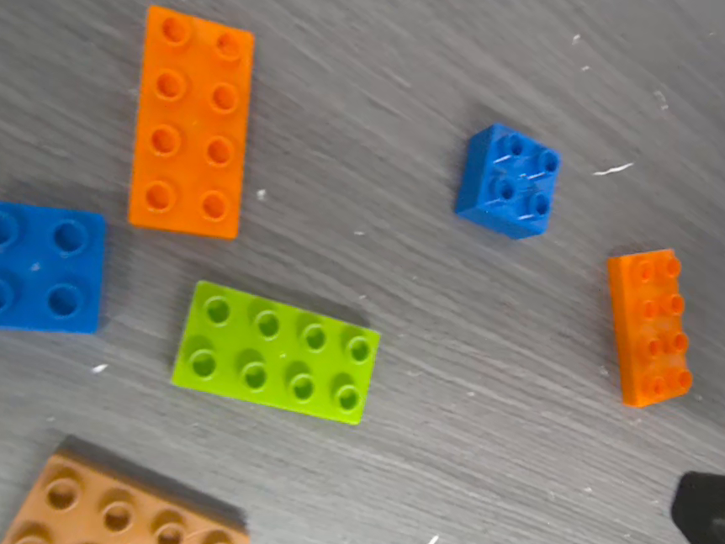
Which of the lime oblong brick located at [271, 353] and the orange oblong brick located at [647, 304] is at the front, depth-wise?
a: the lime oblong brick
b: the orange oblong brick
a: the lime oblong brick
Compute the real length of the lime oblong brick located at [271, 353].
a: 4 cm
b: 6 cm
b: 6 cm
